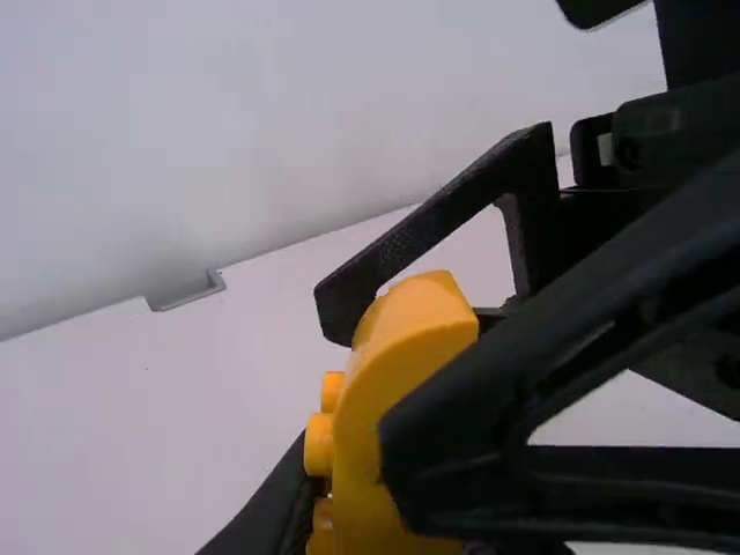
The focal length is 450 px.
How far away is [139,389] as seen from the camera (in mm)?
322

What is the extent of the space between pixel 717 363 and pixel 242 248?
0.427 m

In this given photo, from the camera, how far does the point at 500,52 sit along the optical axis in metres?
0.530

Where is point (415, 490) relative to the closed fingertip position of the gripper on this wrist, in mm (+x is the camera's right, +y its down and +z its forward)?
(4, -10, -43)

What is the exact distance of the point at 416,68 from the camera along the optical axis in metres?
0.471

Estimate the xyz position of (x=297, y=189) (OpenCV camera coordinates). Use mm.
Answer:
(-84, -95, 463)

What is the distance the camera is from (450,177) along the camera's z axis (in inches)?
23.48

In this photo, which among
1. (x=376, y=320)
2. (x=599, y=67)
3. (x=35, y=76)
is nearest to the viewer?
(x=376, y=320)

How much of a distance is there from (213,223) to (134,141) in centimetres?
10.0

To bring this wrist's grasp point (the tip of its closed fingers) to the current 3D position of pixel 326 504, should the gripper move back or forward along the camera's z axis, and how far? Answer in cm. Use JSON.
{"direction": "back", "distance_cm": 3.2}

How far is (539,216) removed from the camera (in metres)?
0.125

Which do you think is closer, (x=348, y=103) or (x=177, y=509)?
(x=177, y=509)

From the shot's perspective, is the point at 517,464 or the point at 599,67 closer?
the point at 517,464

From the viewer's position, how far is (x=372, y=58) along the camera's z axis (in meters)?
0.433

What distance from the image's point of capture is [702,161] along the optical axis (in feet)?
0.287

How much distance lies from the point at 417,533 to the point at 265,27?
397mm

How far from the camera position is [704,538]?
5.6 cm

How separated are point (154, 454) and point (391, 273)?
24.9 cm

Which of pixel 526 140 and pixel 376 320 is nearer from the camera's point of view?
pixel 376 320

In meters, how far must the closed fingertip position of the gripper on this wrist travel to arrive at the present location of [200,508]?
0.220

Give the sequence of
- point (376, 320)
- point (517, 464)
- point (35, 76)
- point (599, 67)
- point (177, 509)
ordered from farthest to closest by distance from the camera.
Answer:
point (599, 67), point (35, 76), point (177, 509), point (376, 320), point (517, 464)

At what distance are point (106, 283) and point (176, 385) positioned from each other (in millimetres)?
137

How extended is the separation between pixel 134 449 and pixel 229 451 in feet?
0.197

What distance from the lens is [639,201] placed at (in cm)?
10.5

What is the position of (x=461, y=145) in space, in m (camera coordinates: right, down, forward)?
(0.104, -0.175, 0.575)

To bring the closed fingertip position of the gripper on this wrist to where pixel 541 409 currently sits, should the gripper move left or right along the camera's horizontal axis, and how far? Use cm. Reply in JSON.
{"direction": "right", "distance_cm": 1.7}

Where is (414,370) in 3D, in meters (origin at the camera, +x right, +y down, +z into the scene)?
(0.005, 0.012, 0.062)
